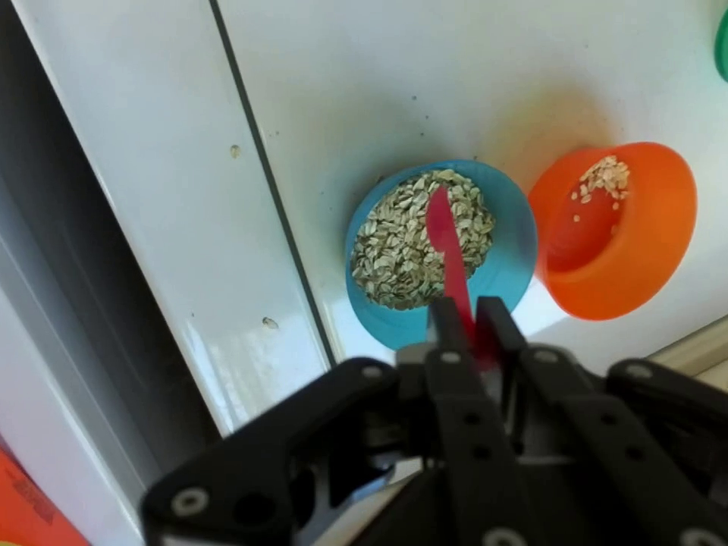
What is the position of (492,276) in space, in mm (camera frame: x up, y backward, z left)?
(-2, -359, -83)

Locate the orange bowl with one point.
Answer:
(650, 234)

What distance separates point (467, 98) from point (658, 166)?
13.6 centimetres

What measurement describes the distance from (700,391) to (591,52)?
300 mm

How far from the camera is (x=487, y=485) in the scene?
0.079 metres

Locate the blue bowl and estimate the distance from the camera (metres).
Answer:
[508, 228], 0.345 metres

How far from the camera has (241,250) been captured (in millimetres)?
324

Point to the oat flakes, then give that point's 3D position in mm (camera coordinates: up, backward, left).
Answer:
(396, 253), at (12, -339, -20)

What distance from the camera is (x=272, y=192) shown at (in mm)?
318

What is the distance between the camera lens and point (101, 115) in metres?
0.273

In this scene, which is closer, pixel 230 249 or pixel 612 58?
pixel 230 249

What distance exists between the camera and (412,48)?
0.314 m

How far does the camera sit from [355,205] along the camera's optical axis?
0.337 meters

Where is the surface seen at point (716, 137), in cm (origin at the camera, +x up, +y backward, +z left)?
(10.2, -42.0, -26.5)

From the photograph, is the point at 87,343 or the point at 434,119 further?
the point at 87,343

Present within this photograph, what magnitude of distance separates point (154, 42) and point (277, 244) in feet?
0.405

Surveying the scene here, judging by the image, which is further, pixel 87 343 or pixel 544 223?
pixel 87 343

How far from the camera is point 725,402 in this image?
0.362 ft

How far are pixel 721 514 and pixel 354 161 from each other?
0.275 meters

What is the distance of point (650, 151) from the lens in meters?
0.344

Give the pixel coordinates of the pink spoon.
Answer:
[453, 262]
